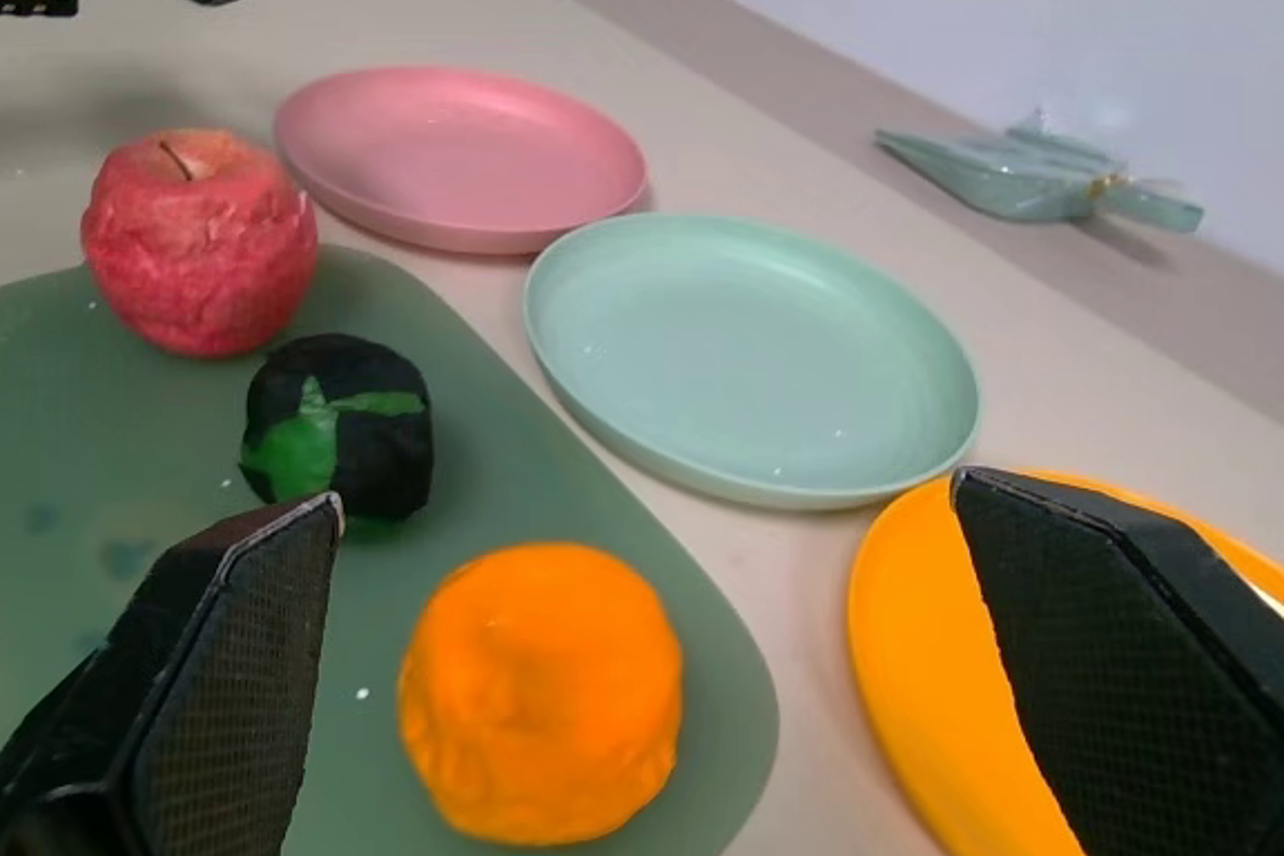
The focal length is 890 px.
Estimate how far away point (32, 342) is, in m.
0.317
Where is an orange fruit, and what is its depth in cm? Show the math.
Location: (538, 687)
Edges: (540, 545), (540, 843)
Apparent span = 843 - 545 = 298 px
Real span ≈ 6.8 cm
Depth = focal length × real span / apparent span = 890 × 6.8 / 298 = 20.3 cm
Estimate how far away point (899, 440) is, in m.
0.347
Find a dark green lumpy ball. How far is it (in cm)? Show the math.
Location: (339, 409)
Edges: (248, 415), (431, 436)
Apparent span = √((431 - 248)² + (436 - 415)²) = 184 px
Real span ≈ 5.2 cm
Depth = focal length × real span / apparent span = 890 × 5.2 / 184 = 25.2 cm
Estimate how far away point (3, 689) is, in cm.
22.4
